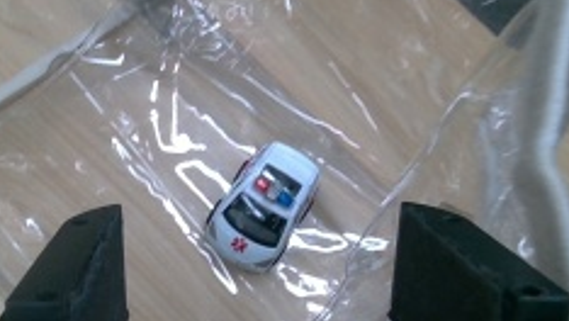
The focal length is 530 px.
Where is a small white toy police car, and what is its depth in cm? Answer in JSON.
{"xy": [261, 207], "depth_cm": 25.3}
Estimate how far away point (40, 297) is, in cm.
7.0
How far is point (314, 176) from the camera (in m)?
0.260
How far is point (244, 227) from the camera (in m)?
0.257
